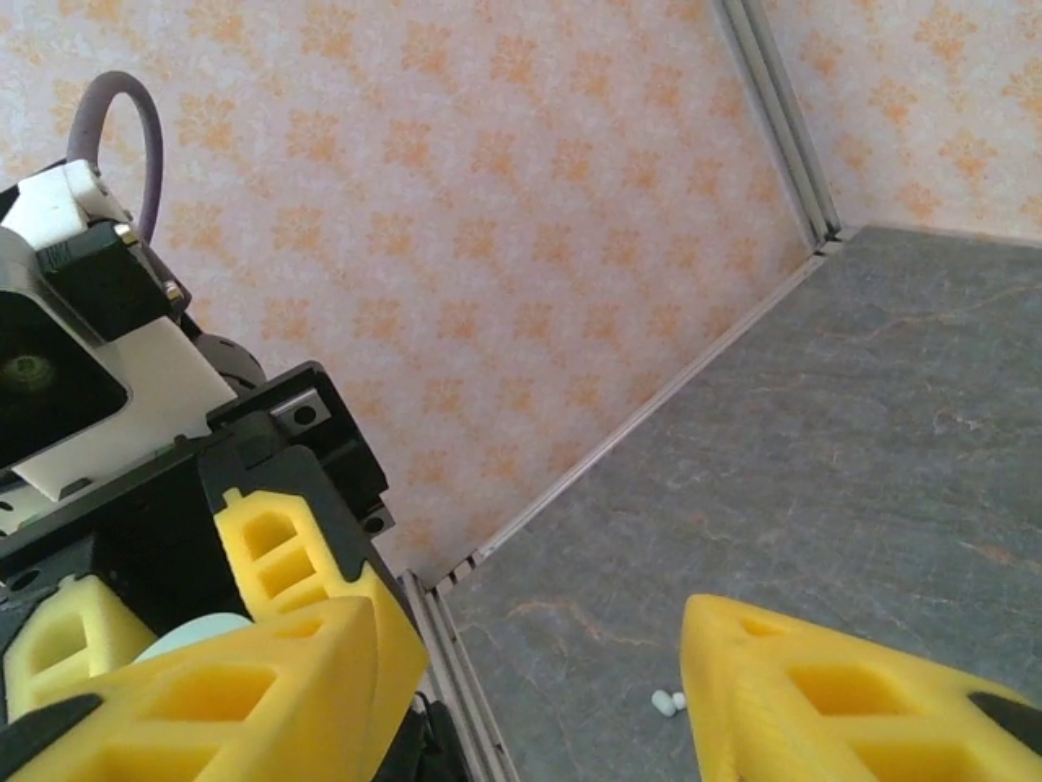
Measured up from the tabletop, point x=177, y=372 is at 45.5 cm.
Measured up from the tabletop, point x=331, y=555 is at 41.5 cm.
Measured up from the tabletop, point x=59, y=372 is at 47.4 cm.
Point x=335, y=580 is 41.3 cm above the tabletop.
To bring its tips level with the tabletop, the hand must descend 41.3 cm.
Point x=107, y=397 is 46.4 cm above the tabletop.
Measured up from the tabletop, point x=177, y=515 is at 43.0 cm.
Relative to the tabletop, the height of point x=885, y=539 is 0.0 cm.
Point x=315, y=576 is 41.5 cm above the tabletop.
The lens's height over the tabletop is 48.3 cm.
